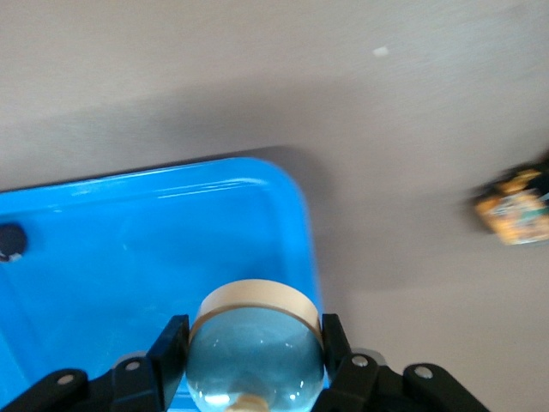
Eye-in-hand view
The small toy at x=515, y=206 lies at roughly 18.4 cm from the camera.
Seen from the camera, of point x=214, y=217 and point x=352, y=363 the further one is point x=214, y=217.
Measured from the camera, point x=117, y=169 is 24.1 cm away.
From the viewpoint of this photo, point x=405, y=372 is 10.6 cm away.
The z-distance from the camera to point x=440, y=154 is 20.6 cm.
